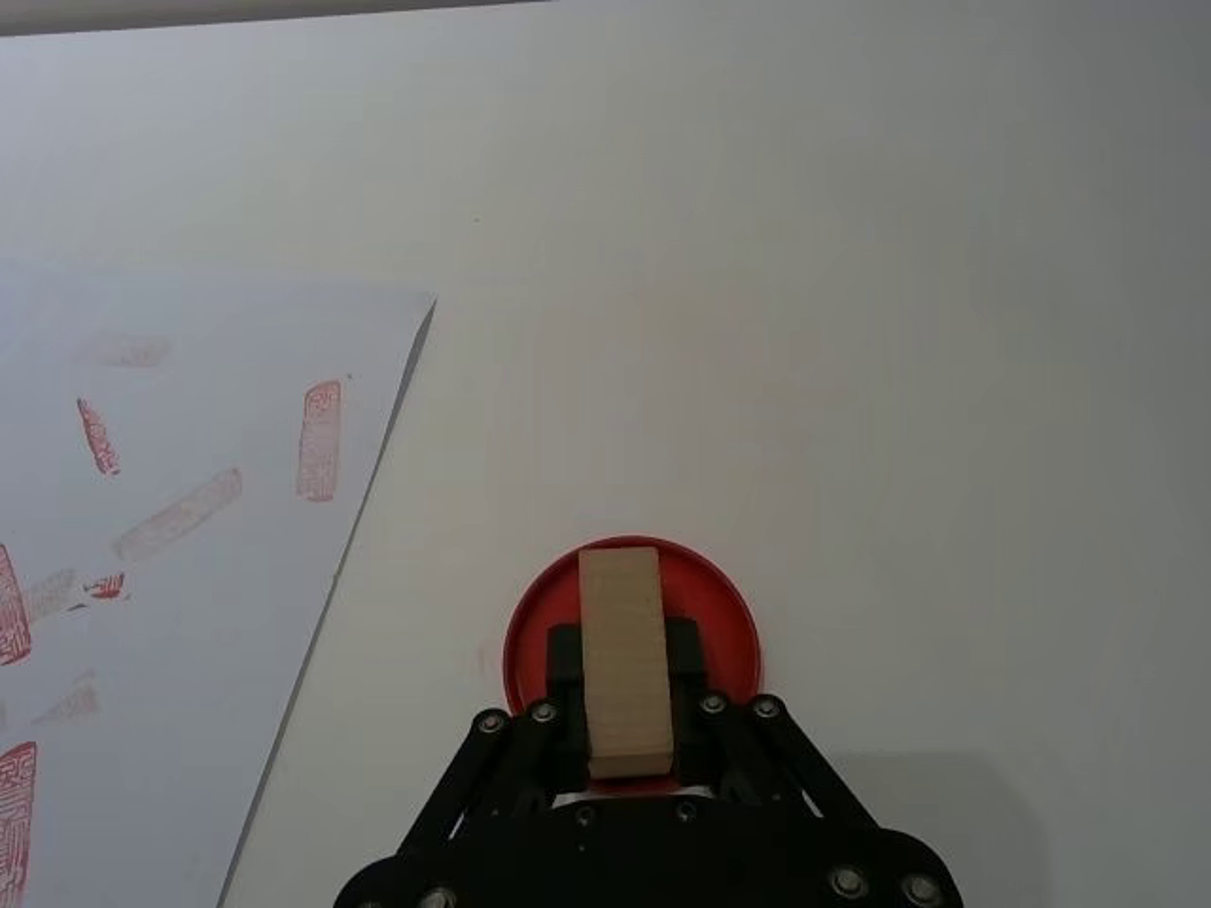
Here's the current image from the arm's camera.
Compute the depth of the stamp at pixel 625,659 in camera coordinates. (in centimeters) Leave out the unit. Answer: 15.6
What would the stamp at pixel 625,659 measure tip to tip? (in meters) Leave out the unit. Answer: 0.047
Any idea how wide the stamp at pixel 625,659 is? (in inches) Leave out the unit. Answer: 0.7
